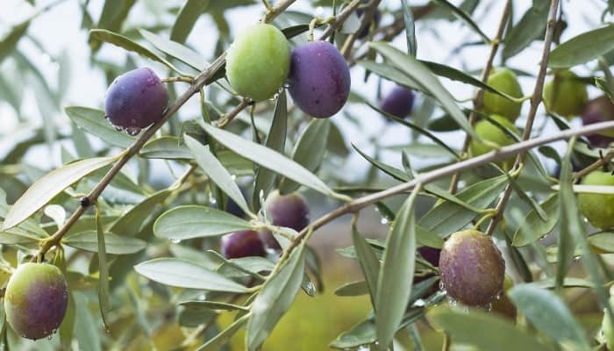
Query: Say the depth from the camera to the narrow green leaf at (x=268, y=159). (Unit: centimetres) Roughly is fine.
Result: The narrow green leaf at (x=268, y=159) sits about 35 cm away.
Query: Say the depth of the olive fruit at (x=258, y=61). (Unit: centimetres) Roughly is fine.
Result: The olive fruit at (x=258, y=61) sits about 37 cm away.
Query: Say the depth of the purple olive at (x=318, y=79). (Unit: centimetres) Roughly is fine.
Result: The purple olive at (x=318, y=79) sits about 38 cm away.
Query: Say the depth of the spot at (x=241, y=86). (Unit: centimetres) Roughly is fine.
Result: The spot at (x=241, y=86) sits about 37 cm away.
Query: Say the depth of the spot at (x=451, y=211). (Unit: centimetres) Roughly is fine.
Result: The spot at (x=451, y=211) sits about 40 cm away.
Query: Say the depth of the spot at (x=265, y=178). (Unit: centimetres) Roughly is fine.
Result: The spot at (x=265, y=178) sits about 41 cm away.
